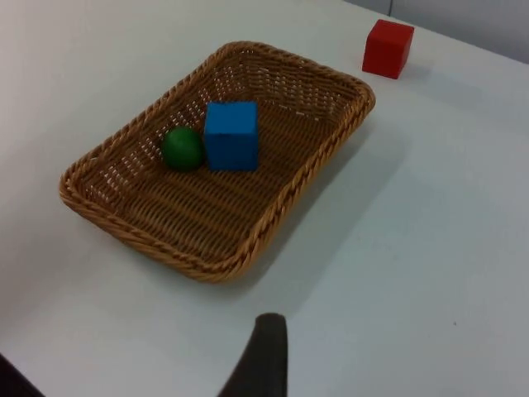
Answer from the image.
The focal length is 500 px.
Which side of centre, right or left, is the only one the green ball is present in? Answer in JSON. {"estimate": "left"}
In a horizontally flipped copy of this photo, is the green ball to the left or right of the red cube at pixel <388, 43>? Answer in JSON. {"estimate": "right"}
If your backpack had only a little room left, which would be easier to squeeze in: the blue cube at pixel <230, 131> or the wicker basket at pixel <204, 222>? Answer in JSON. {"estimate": "the blue cube"}
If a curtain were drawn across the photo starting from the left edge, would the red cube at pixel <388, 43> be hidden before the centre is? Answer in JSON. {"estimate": "no"}
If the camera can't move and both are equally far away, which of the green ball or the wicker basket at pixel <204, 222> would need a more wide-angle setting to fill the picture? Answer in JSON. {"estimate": "the wicker basket"}
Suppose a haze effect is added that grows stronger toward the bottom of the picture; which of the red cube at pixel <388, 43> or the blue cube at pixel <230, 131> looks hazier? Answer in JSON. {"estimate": "the blue cube"}
